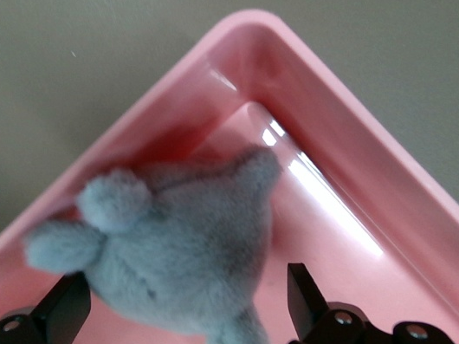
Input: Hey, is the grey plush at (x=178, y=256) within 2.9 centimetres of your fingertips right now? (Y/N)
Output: N
